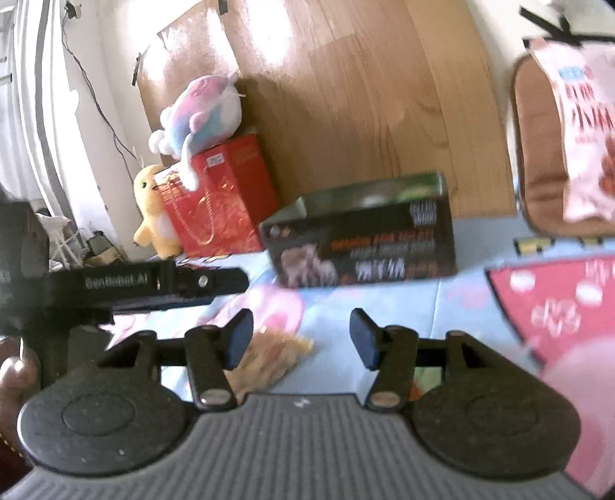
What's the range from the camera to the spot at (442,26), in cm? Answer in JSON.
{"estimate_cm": 27.1}
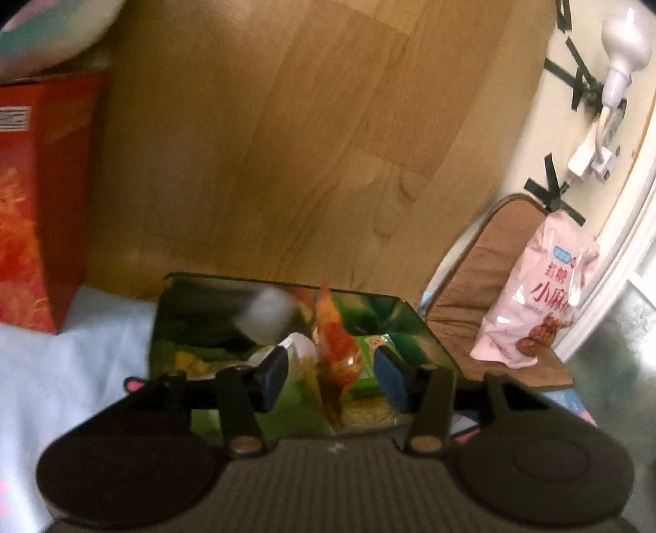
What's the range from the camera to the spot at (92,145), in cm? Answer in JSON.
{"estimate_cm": 18.5}
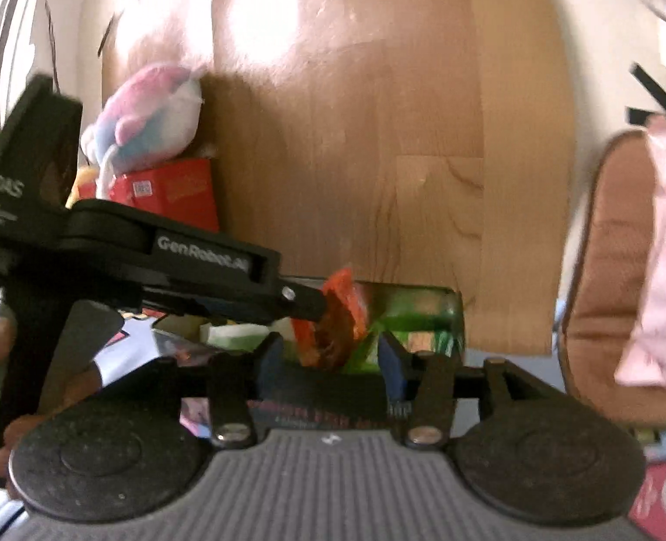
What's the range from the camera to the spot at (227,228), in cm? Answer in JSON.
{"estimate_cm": 43.1}
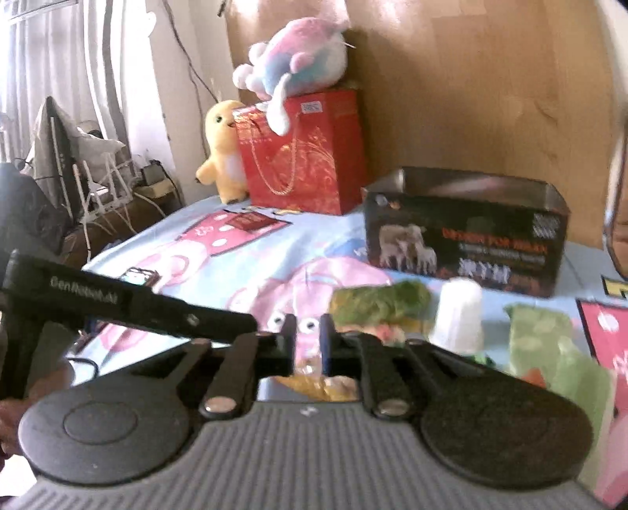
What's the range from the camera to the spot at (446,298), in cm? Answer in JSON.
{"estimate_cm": 18.3}
